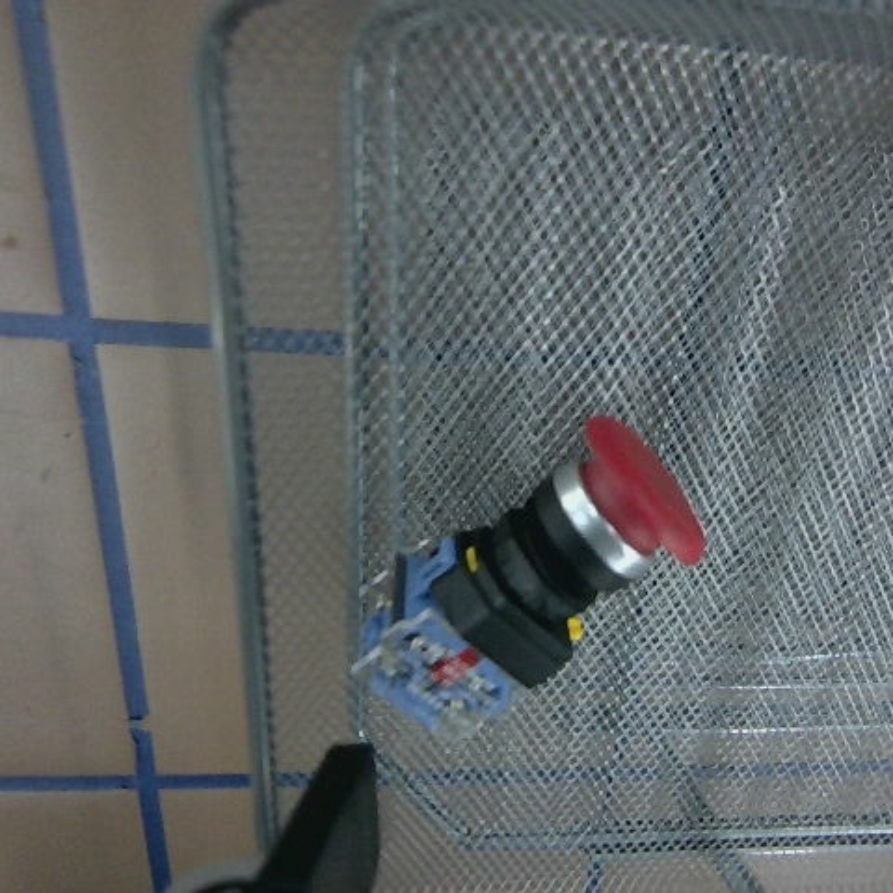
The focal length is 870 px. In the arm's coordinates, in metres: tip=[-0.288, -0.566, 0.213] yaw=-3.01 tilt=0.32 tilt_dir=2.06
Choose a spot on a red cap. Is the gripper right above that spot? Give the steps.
Red cap: at (633, 492)
Where the gripper would land: (590, 591)
Offset right in the image ≈ 0.010 m
Offset up in the image ≈ 0.026 m
Image right, in the arm's axes = (cos(yaw), sin(yaw)) = (cos(-3.01), sin(-3.01)) = (-0.991, -0.131)
Image up, in the arm's axes = (-sin(yaw), cos(yaw)) = (0.131, -0.991)
Move = offset right × image right + offset up × image up = 0.010 × (-0.991, -0.131) + 0.026 × (0.131, -0.991) = (-0.007, -0.027) m
Target = tip + move = (-0.288, -0.566) + (-0.007, -0.027) = (-0.295, -0.593) m
Distance to move = √((-0.007)² + (-0.027)²) = 0.028 m
Lined up (within 0.02 m)? 0.028 ≥ 0.02, so no
